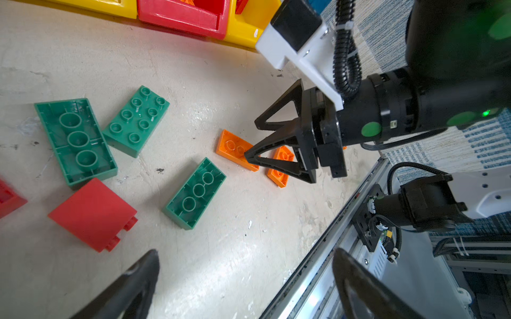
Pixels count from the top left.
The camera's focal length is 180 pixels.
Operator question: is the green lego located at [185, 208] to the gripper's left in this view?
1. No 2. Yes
2
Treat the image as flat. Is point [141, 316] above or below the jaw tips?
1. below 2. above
1
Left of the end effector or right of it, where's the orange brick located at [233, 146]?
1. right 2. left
2
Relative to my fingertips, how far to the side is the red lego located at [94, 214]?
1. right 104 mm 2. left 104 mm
2
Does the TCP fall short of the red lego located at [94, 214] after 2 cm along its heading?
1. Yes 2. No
1
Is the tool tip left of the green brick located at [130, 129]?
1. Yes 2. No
2
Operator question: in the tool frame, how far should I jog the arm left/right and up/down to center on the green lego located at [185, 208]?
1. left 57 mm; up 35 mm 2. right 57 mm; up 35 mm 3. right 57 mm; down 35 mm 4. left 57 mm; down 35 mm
4
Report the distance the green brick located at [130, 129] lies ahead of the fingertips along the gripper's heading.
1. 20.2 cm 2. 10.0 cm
2
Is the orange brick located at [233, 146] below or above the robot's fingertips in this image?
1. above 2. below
1
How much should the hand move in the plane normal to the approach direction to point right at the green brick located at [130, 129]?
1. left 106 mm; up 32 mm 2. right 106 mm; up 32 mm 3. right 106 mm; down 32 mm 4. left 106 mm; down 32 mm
1
